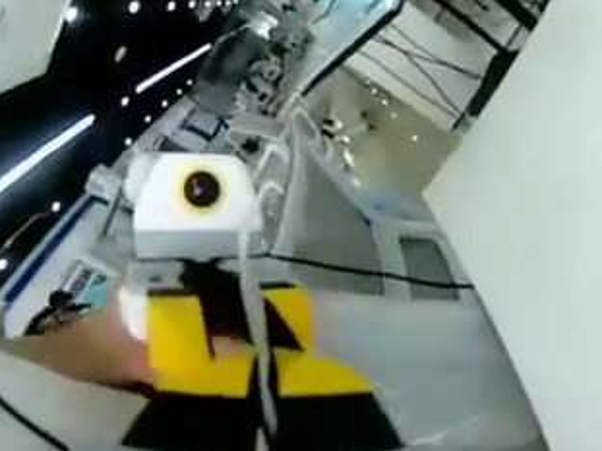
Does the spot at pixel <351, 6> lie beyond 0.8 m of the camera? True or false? False.
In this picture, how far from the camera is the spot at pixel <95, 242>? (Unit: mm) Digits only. 5029
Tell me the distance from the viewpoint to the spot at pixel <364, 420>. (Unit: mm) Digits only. 74
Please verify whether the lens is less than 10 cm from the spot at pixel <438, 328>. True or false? False.
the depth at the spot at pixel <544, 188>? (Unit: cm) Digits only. 29.6
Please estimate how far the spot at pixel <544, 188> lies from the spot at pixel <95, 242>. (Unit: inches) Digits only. 220.4
